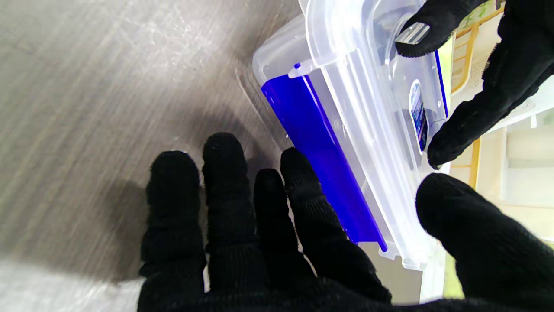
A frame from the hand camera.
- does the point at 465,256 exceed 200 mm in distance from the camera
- No
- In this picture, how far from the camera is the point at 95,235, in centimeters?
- ~9.6 cm
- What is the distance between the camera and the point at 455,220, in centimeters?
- ~8.1 cm
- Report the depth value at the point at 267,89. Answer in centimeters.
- ~14.6 cm
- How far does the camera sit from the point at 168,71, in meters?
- ~0.115 m
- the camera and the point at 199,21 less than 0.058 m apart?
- No
